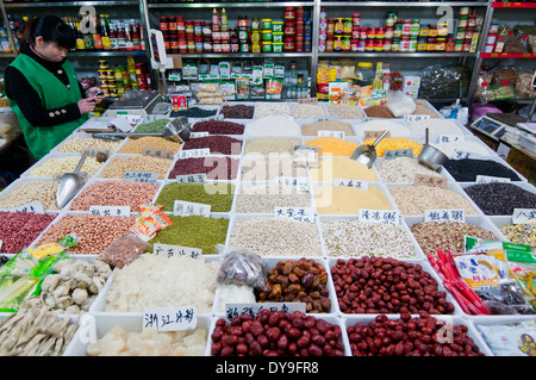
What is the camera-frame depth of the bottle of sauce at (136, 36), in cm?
425.8
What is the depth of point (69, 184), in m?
2.26
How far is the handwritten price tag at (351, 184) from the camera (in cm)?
232.4
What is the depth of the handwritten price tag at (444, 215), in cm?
203.9
